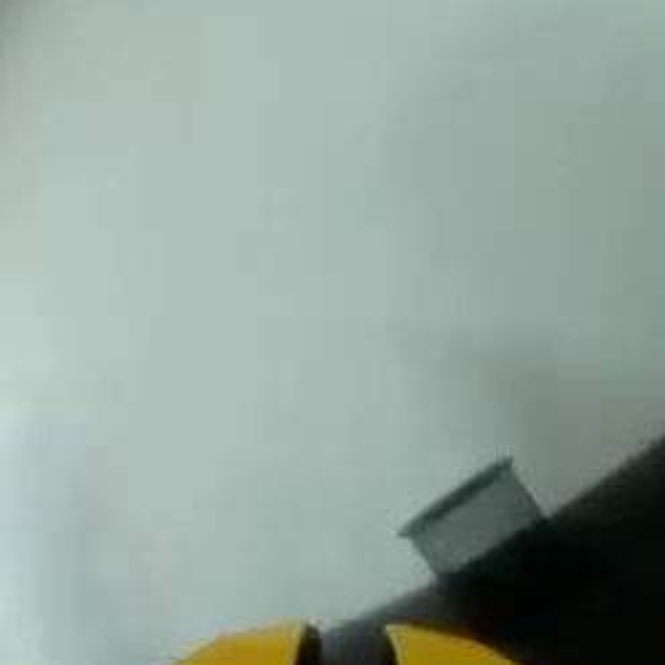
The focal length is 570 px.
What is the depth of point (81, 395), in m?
1.055
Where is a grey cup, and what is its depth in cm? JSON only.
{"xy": [473, 513], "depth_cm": 32.7}
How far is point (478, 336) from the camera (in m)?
0.609
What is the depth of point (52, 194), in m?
1.037
